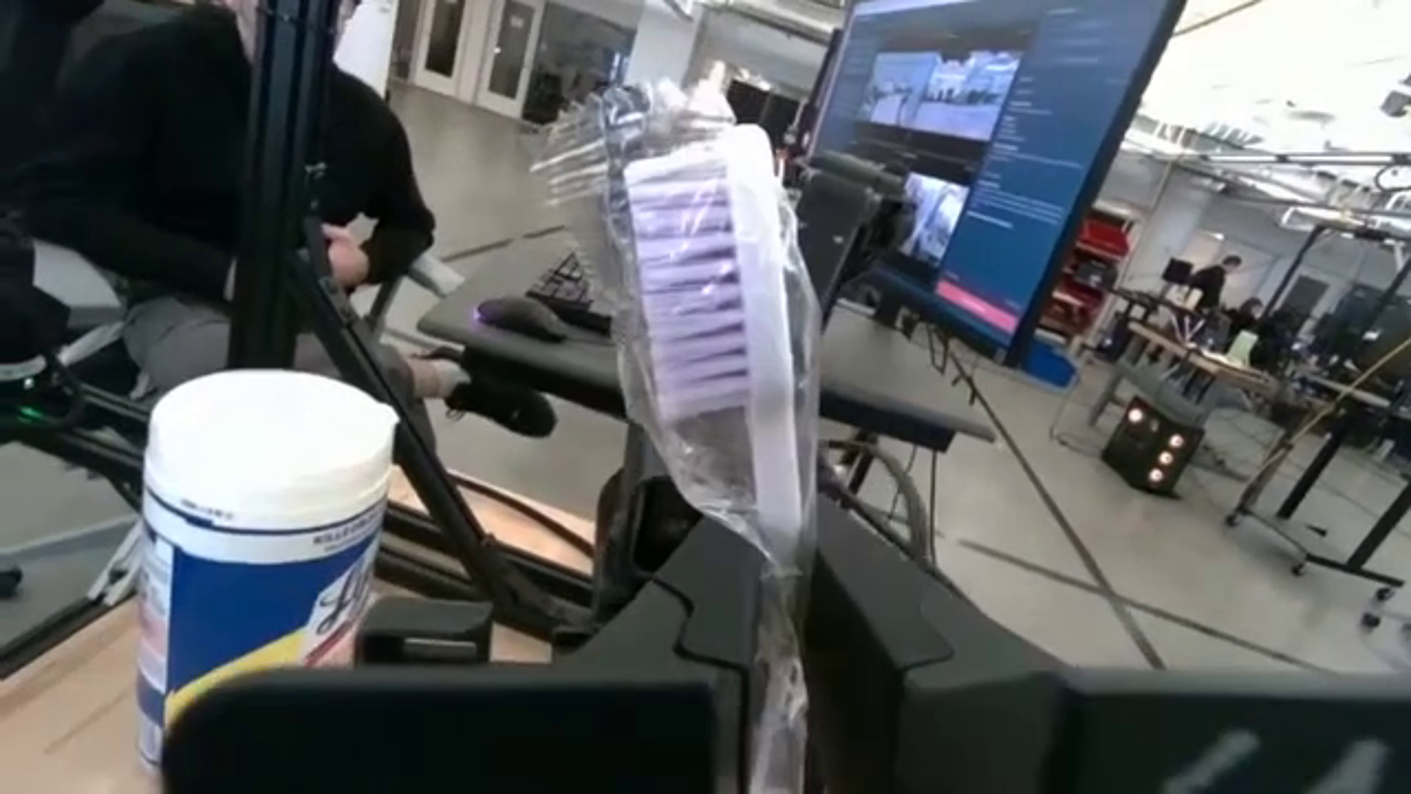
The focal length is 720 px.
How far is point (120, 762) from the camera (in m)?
0.39
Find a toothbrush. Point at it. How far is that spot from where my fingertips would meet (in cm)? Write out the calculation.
Where the fingertips would meet: at (776, 521), depth ≈ 10.9 cm
Toothbrush: at (708, 234), depth ≈ 7.3 cm
Ahead = object depth − fingertip depth = 7.3 − 10.9 = -3.6 cm
Right of the fingertips ≈ -1.0 cm
Down from the fingertips ≈ -3.5 cm
Total distance = √(ahead² + right² + down²) = √((-3.6)² + (-1.0)² + (-3.5)²) = 5.1 cm
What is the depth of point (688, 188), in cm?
7.3
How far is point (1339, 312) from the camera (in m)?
4.22
